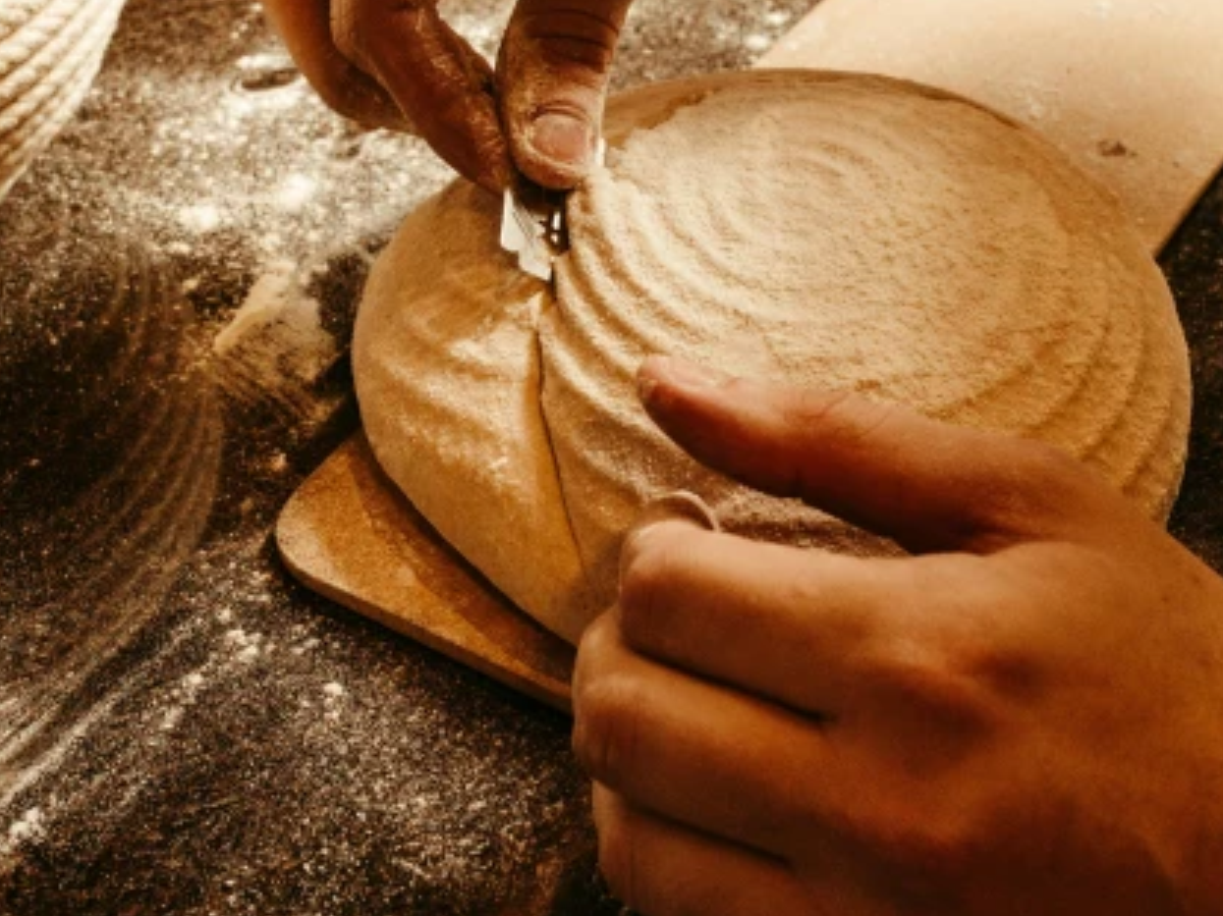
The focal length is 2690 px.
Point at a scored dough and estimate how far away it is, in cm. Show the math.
Location: (761, 290)
Endpoints: (361, 390), (1144, 248)
Span in the image = √((1144 − 361)² + (390 − 248)²) = 796 px
True span ≈ 22.1 cm
Distance from the camera = focal length × true span ÷ span in the image = 2690 × 22.1 ÷ 796 = 74.7 cm
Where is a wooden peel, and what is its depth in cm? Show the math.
Location: (411, 575)
Endpoints: (299, 490), (570, 696)
Span in the image = √((570 − 299)² + (696 − 490)²) = 340 px
True span ≈ 9.3 cm
Distance from the camera = focal length × true span ÷ span in the image = 2690 × 9.3 ÷ 340 = 73.6 cm
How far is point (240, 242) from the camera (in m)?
0.85
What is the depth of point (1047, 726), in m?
0.60
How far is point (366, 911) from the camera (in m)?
0.66
